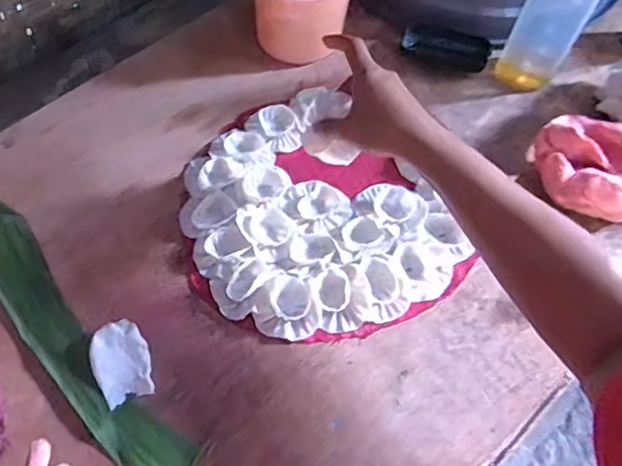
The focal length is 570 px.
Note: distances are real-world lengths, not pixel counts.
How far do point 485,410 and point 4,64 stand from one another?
797 mm

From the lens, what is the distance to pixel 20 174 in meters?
0.636

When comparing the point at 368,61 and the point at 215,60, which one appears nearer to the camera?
the point at 368,61

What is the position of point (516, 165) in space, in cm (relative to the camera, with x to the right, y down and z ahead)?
(23.7, -8.0, 73.7)

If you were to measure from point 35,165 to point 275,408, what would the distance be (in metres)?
0.395

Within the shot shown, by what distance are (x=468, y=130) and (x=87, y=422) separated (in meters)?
0.543

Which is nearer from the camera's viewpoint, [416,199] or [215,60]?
[416,199]

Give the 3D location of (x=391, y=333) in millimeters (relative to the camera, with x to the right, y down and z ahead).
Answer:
(75, 101, 597)

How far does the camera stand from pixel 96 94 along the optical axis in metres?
0.715

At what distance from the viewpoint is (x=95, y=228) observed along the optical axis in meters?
0.620

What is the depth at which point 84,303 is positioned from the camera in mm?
571

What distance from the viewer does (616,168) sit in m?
0.668

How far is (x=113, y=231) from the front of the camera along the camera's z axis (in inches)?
24.47

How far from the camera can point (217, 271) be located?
1.961 ft

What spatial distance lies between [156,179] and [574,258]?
43.9cm

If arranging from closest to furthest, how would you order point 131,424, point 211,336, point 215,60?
point 131,424
point 211,336
point 215,60

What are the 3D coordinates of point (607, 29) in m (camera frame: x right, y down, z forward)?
(0.394, -0.279, 0.862)

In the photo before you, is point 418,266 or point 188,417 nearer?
point 188,417

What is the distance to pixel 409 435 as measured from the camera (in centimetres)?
54.8

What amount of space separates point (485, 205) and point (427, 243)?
0.161 m

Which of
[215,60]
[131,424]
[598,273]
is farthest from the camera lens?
[215,60]

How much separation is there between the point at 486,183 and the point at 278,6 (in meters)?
0.359

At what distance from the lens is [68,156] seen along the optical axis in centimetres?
65.2
